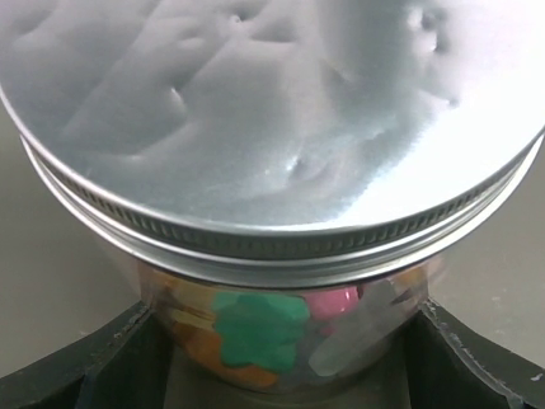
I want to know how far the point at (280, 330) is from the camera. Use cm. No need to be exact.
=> Around 8 cm.
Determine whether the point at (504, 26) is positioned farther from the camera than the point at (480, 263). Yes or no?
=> No.
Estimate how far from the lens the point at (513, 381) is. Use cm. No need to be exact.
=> Around 8 cm.
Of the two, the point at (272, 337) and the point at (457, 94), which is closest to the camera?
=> The point at (457, 94).
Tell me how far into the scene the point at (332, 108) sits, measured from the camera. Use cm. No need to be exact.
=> Around 6 cm.
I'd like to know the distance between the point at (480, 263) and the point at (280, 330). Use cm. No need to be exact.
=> Around 10 cm.
